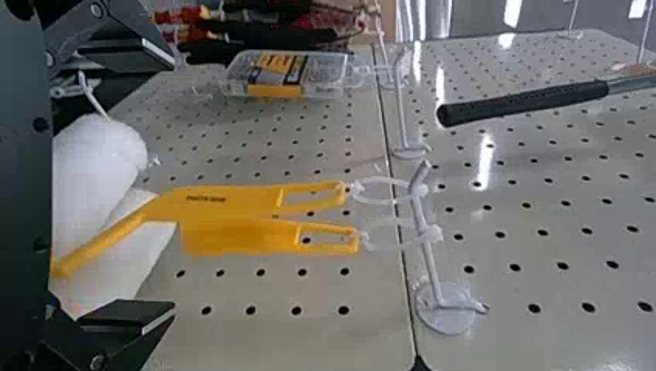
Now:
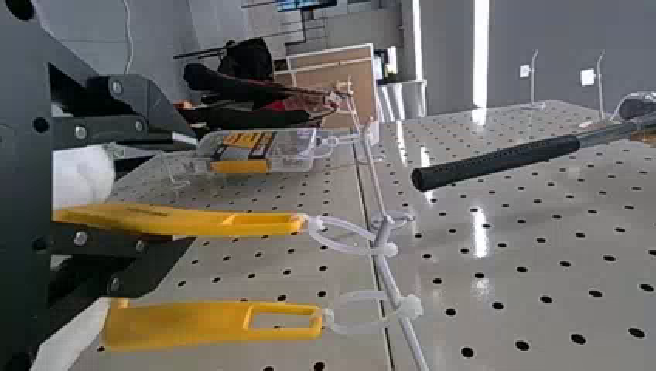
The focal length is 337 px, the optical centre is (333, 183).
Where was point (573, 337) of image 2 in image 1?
[558, 264]
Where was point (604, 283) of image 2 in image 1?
[596, 223]
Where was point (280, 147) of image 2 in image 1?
[313, 74]
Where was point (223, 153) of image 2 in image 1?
[258, 77]
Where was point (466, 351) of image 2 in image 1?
[468, 269]
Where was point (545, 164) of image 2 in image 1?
[568, 106]
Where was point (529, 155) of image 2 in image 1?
[555, 99]
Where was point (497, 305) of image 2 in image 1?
[499, 234]
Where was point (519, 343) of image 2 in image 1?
[512, 266]
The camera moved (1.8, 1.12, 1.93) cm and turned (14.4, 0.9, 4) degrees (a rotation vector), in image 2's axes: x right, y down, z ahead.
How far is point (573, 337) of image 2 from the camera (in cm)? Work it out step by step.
In image 1: (558, 264)
Lens distortion: small
With the camera's turn undone = (558, 264) rotated by (-14.4, -0.9, -4) degrees = (579, 342)
Shift in x = 579 − 573 = 6 px, too small to triangulate
Depth by eye ≈ 18.0 cm
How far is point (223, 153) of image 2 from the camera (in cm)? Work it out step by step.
In image 1: (258, 77)
Lens distortion: small
With the camera's turn undone = (258, 77) rotated by (-14.4, -0.9, -4) degrees = (252, 170)
Shift in x = 252 − 223 = 29 px
Pixels from centre = 252 − 333 = -81 px
Depth = (focal length × move right − pixels from centre × move ahead) ÷ shift = (337 × 1.8 − (-81) × 1.93) ÷ 29 = (606.6 − (-156.33)) ÷ 29 = 762.93 ÷ 29 = 26.3 cm
